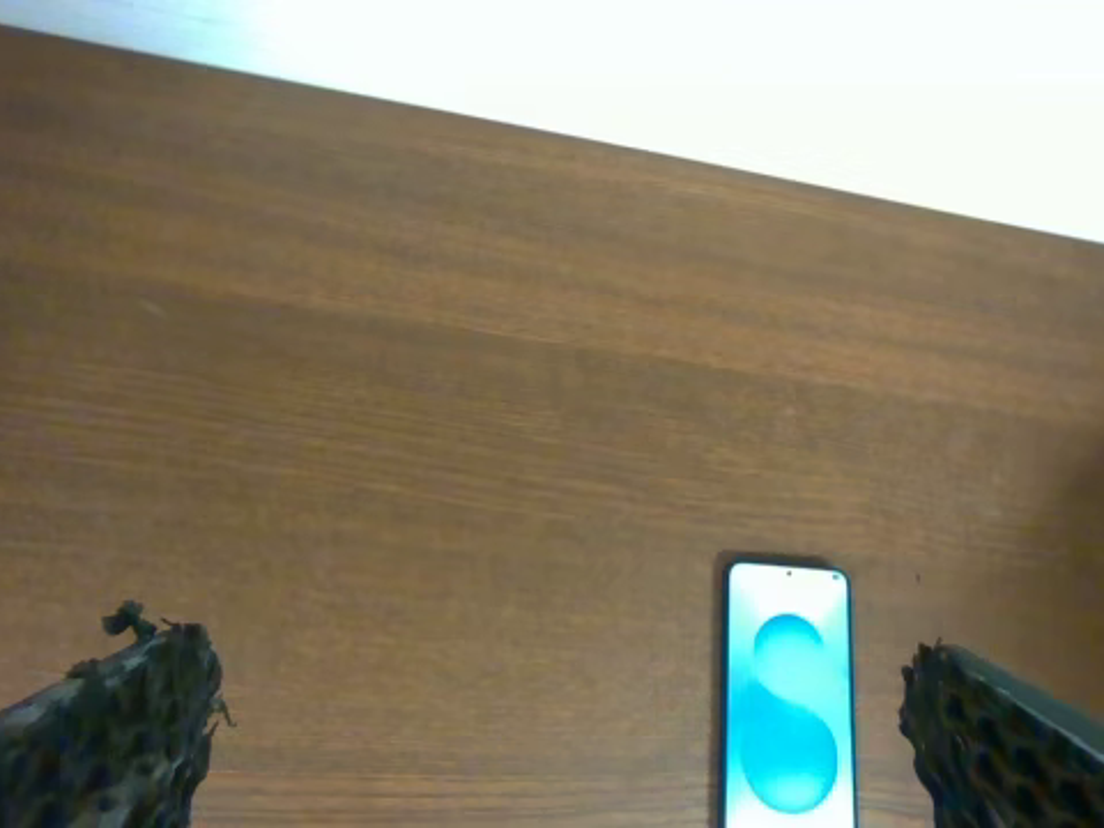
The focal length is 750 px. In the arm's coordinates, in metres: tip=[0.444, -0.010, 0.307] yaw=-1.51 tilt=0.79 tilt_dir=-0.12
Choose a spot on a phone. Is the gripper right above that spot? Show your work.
Phone: at (787, 718)
Where the gripper would land: (463, 667)
Gap right in the image ~ 0.180 m
Gap up in the image ~ -0.026 m
Image right, in the arm's axes = (cos(yaw), sin(yaw)) = (cos(-1.51), sin(-1.51)) = (0.061, -0.998)
Image up, in the arm's axes = (-sin(yaw), cos(yaw)) = (0.998, 0.061)
Move = gap right * image right + gap up * image up = 0.180 * (0.061, -0.998) + (-0.026) * (0.998, 0.061) = (-0.015, -0.181) m
Target = tip + move = (0.444, -0.010) + (-0.015, -0.181) = (0.429, -0.191) m
Length of the move = sqrt((-0.015)**2 + (-0.181)**2) = 0.182 m
Lined up (within 0.02 m)? 0.182 >= 0.02, so no
